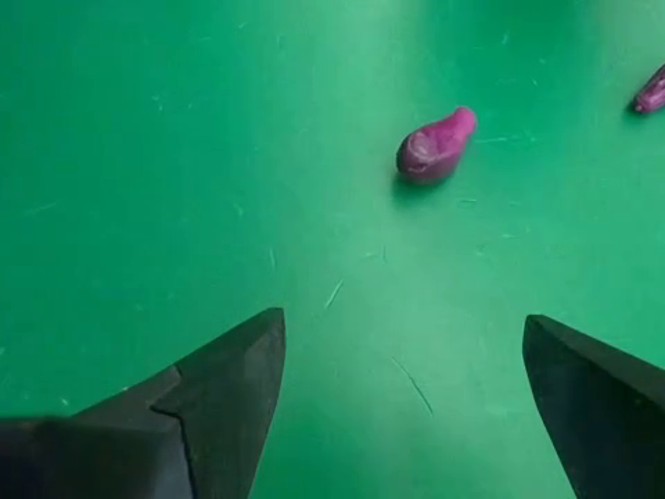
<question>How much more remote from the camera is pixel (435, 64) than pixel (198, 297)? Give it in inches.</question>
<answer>Just about 2.0 inches.</answer>
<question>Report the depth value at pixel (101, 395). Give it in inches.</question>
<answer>7.4 inches, roughly.</answer>
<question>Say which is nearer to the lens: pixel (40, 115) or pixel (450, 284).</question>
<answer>Pixel (450, 284) is in front.</answer>
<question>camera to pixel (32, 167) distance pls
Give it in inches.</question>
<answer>Somewhere near 9.1 inches.</answer>
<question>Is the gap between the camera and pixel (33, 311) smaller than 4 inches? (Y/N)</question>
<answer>N</answer>
